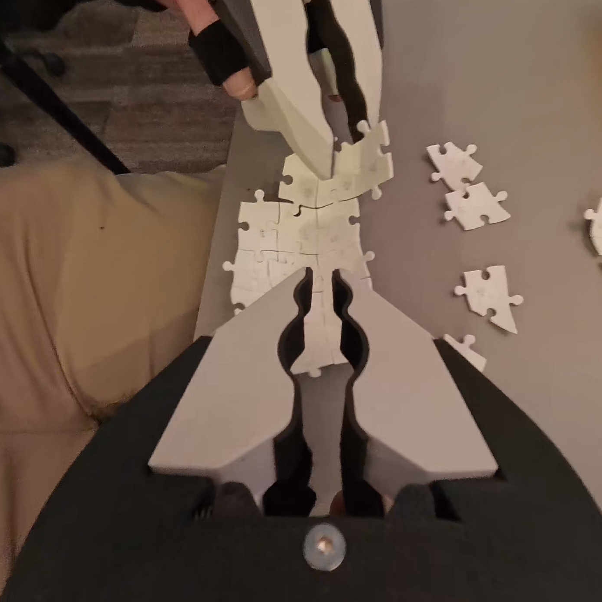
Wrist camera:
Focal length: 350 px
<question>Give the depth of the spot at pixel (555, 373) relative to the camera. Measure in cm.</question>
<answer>It's 17.9 cm away.</answer>
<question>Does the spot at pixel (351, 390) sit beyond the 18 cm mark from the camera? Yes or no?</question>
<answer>no</answer>
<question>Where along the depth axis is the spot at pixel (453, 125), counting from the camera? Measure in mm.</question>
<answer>Somewhere near 235 mm.</answer>
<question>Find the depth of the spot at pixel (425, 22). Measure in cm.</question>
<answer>26.7 cm, roughly.</answer>
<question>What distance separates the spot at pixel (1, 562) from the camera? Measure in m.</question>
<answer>The depth is 0.219 m.</answer>
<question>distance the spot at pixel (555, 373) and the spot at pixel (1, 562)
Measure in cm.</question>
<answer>That's roughly 33.8 cm.</answer>
